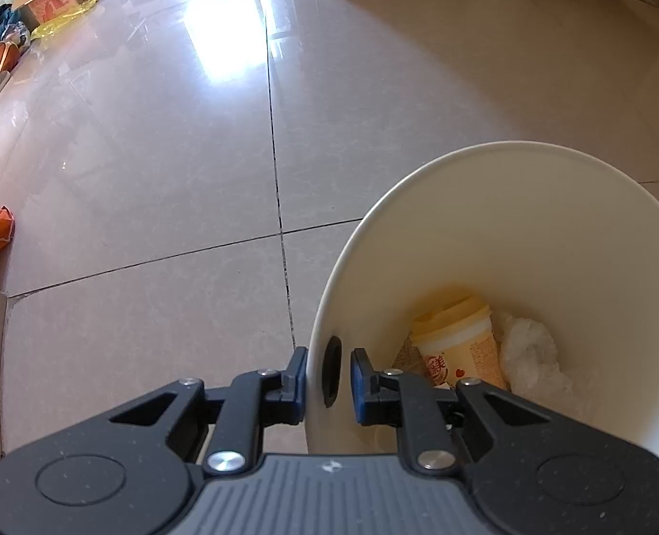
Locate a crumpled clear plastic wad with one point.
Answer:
(532,352)

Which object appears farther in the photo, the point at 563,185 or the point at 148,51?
the point at 148,51

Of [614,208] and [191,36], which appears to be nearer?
[614,208]

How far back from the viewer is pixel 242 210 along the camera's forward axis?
0.50 metres

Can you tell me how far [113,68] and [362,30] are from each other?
0.69 meters

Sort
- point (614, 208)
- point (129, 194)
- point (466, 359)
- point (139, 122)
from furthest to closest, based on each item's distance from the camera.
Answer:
point (139, 122), point (129, 194), point (466, 359), point (614, 208)

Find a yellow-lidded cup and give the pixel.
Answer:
(459,338)

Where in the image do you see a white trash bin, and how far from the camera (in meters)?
(550,217), 0.191 meters

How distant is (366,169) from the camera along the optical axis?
20.08 inches

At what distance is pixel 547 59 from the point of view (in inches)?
23.69

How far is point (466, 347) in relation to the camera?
0.31 m

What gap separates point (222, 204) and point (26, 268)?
45.0cm

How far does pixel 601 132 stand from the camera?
0.51 metres

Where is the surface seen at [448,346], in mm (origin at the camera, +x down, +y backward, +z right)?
(73, -314, 110)

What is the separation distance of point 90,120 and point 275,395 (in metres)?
0.88

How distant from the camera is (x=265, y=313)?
1.445ft

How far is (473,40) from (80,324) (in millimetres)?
945

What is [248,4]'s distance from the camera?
0.79 m

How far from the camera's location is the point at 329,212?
1.600 ft

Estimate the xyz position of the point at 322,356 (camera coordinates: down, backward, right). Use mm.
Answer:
(34, -133, -3)
